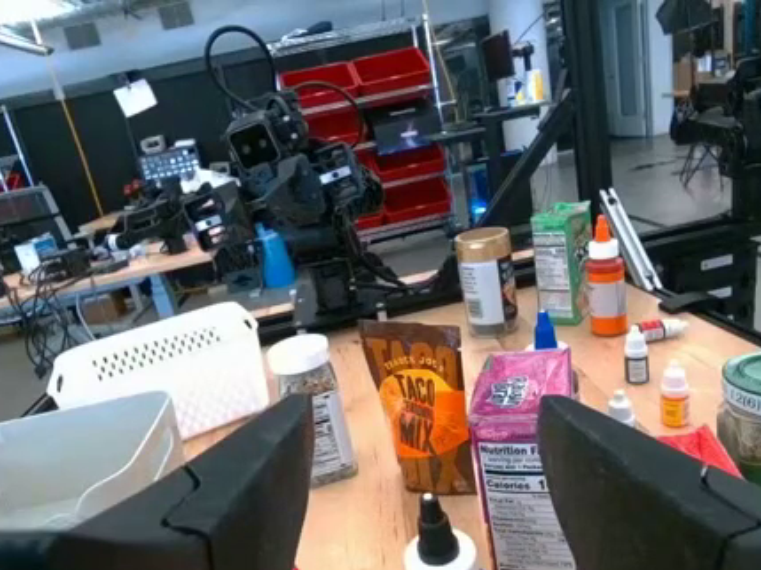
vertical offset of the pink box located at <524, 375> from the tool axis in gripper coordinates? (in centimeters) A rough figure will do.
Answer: 7 centimeters down
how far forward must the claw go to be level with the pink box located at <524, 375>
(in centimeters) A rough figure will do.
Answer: Roughly 16 centimeters
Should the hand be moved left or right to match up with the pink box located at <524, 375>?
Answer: Right
